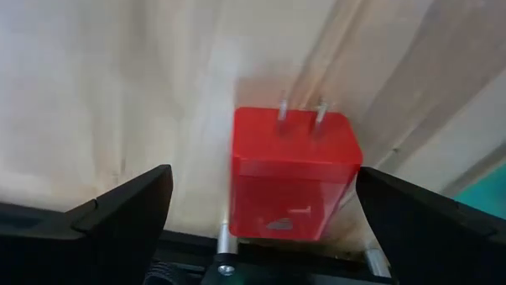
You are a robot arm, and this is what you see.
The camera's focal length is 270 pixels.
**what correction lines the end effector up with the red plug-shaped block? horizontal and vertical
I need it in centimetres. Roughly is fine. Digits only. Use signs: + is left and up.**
[-1, 1]

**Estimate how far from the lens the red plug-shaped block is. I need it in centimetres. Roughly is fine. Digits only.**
10

